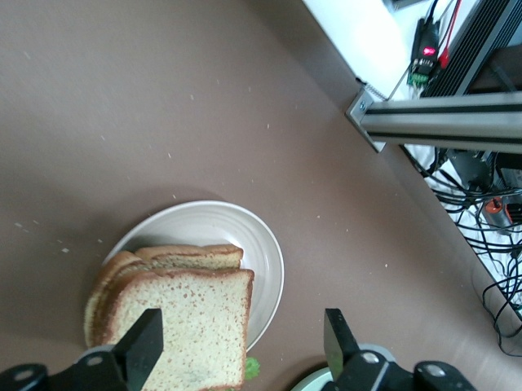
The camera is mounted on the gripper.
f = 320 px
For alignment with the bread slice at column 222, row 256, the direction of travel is left.
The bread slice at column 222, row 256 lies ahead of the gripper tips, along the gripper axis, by 17 cm.
